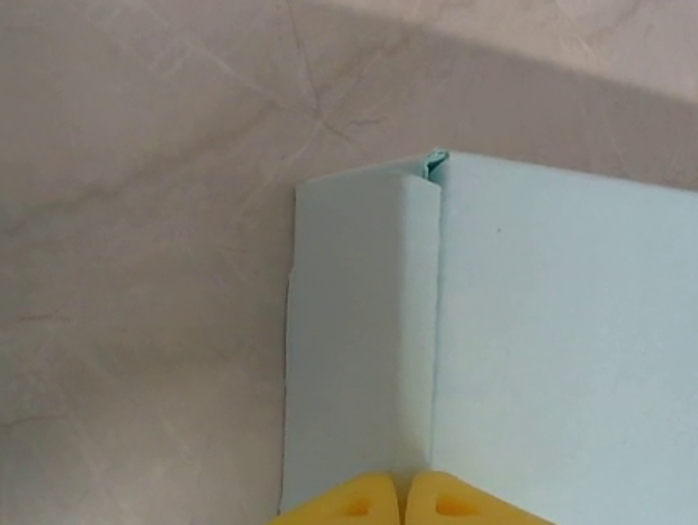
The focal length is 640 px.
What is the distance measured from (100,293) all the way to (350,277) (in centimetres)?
4.1

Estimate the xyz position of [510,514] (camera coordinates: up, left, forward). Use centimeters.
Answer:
(-3.0, -1.9, 7.5)

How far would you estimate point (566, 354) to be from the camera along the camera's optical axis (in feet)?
0.34

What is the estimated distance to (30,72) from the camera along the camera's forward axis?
0.10 m

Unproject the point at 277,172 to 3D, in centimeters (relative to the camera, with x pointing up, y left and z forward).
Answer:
(1.7, 1.3, 12.3)

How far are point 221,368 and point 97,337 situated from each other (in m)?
0.02

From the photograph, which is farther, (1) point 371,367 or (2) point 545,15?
(2) point 545,15

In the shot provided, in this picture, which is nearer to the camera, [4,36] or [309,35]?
[4,36]

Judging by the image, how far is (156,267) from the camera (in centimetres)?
11.2

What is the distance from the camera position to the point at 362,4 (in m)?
0.13

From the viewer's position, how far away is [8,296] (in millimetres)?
101

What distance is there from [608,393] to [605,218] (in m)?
0.03

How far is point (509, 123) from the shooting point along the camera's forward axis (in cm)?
15.3

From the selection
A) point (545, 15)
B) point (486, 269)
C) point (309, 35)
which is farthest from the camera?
point (545, 15)

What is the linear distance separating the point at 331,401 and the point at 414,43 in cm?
7.8

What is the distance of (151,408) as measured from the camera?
0.370 ft

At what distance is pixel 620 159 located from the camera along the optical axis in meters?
0.18

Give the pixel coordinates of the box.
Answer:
[636,381]
